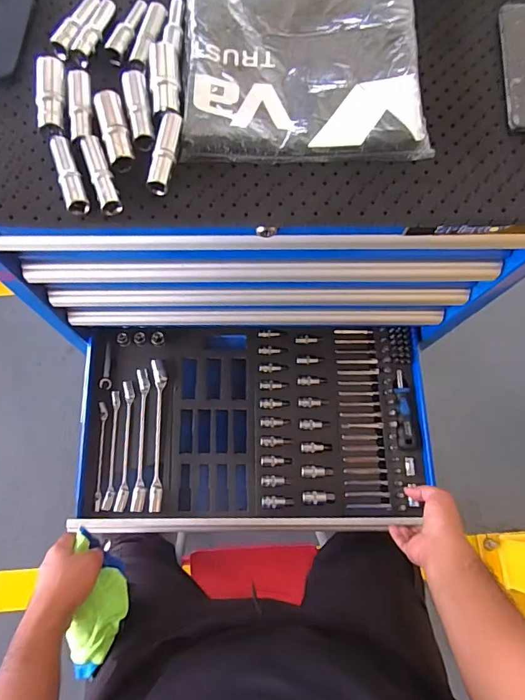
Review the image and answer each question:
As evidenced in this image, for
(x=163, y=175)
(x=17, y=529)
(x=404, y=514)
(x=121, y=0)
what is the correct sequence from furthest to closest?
(x=17, y=529) → (x=404, y=514) → (x=121, y=0) → (x=163, y=175)

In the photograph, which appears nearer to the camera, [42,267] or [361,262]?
[42,267]

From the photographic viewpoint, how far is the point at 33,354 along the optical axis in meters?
1.355

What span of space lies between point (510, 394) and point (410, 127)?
1.242 m

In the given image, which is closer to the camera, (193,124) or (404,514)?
(193,124)

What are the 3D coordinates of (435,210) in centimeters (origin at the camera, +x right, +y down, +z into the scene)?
(16.5, -13.3, 44.1)

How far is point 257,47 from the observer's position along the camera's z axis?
47.6 cm

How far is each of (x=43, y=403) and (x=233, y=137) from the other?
1.194 m

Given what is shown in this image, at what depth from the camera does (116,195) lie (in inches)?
16.08

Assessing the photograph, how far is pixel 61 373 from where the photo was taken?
1.370 meters

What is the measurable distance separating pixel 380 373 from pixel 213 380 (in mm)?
299

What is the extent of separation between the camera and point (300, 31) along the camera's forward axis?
0.484 metres

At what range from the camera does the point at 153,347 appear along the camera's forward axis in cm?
78.4

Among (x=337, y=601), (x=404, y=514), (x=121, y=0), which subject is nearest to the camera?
(x=121, y=0)

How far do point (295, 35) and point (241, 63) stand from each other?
67mm

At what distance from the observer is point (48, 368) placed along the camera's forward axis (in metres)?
1.360

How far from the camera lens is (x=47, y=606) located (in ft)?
1.484

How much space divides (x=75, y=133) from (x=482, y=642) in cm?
62.4

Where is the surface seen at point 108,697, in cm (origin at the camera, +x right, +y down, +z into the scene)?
(-16.5, 37.3, 44.3)

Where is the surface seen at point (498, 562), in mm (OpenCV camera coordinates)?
(648, 589, 1236)

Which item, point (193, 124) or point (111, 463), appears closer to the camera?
point (193, 124)

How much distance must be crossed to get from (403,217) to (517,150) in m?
0.141

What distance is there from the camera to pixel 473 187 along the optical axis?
0.450 meters
